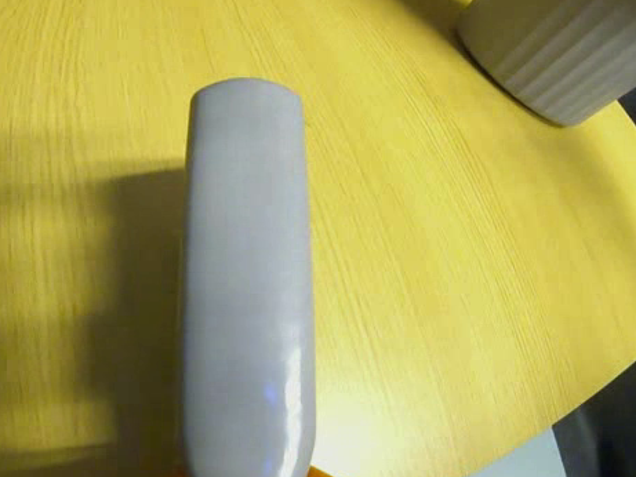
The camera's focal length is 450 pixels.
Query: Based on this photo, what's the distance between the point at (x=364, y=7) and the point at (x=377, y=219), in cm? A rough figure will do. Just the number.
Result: 28
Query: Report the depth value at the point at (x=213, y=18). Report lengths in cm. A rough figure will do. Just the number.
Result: 29
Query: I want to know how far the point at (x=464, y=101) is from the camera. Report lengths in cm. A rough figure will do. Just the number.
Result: 35
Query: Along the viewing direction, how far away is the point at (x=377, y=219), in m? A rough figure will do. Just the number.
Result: 0.24
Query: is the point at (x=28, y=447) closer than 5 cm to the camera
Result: No
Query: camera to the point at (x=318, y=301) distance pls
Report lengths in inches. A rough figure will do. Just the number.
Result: 8
